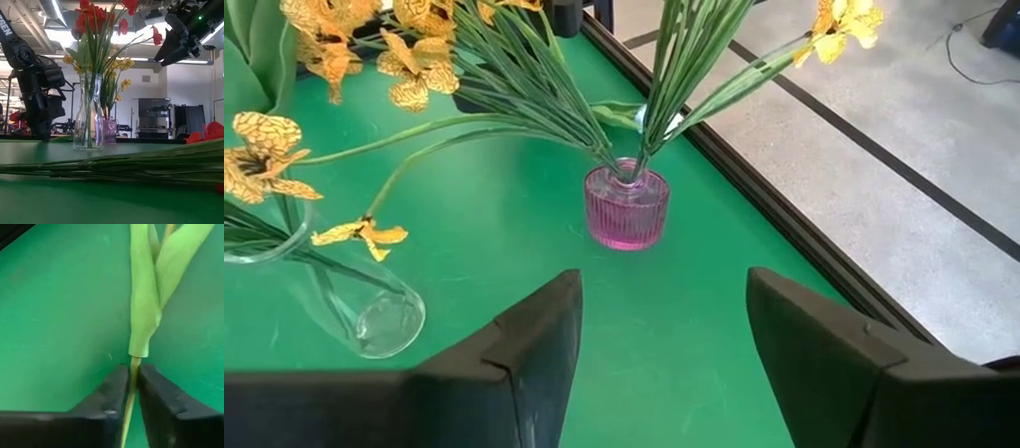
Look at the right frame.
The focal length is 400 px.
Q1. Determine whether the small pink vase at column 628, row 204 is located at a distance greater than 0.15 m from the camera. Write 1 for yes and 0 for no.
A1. 1

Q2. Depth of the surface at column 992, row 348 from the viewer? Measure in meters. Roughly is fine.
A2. I'd say 1.17 m.

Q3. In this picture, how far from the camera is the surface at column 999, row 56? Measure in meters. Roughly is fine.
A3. 2.05 m from the camera.

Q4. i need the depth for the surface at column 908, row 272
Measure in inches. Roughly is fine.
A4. Depth: 52 in.

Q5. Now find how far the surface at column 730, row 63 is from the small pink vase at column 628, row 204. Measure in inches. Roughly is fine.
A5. About 71 in.

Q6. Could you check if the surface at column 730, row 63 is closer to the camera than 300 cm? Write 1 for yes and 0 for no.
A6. 1

